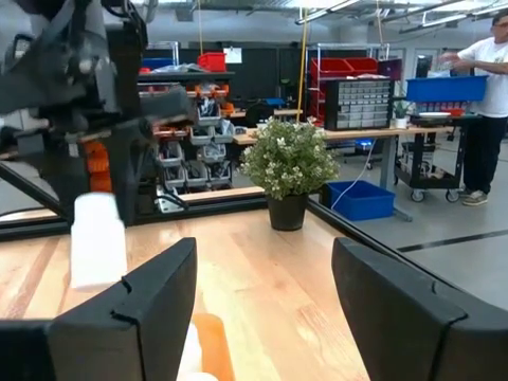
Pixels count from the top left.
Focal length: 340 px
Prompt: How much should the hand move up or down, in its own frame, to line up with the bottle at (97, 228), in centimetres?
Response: The gripper should go 5.9 cm down.

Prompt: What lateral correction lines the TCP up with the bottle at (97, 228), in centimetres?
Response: From here, 11.0 cm left.

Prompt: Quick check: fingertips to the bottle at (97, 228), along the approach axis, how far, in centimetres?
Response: 13.4 cm along the approach axis.

